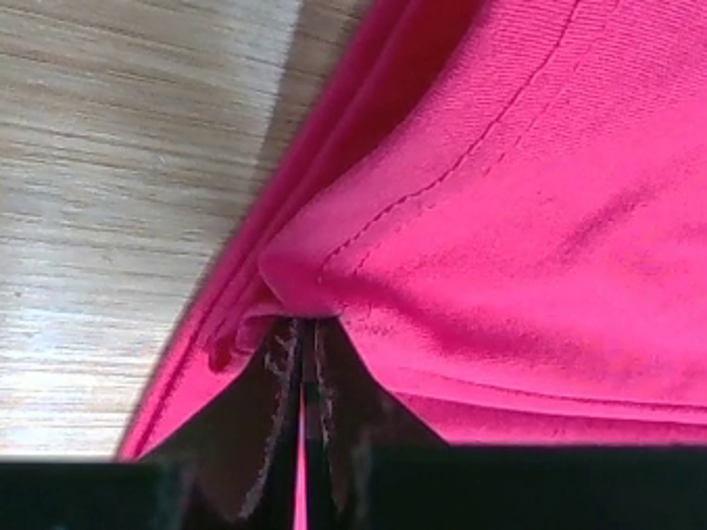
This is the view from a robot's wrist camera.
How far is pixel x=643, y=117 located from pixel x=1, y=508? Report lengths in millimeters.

roughly 135 millimeters

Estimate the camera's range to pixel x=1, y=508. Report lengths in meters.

About 0.033 meters from the camera.

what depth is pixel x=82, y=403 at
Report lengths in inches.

About 6.2 inches.

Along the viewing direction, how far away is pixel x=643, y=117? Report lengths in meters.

It's roughly 0.145 meters from the lens.

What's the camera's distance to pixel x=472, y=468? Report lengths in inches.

Approximately 1.4 inches.

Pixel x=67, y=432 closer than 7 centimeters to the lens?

No

